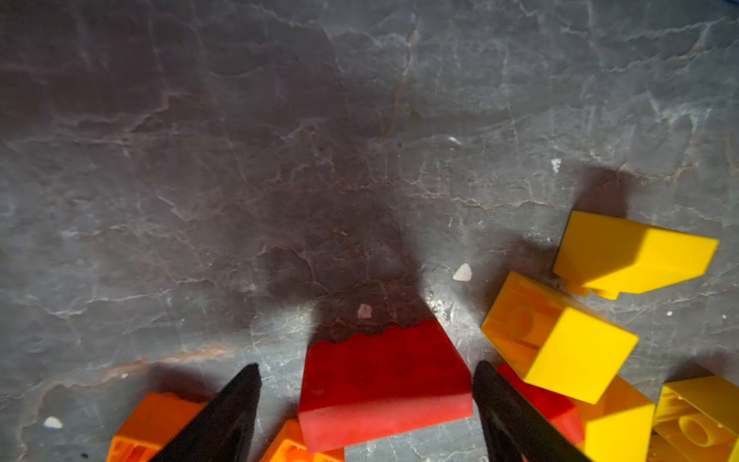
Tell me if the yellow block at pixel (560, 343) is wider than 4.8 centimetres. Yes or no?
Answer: no
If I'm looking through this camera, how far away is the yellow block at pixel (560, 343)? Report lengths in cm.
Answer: approximately 9.7 centimetres
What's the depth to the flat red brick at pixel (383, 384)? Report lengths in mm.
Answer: approximately 95 millimetres
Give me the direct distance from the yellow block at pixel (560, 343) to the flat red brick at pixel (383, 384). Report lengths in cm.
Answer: approximately 6.7 centimetres
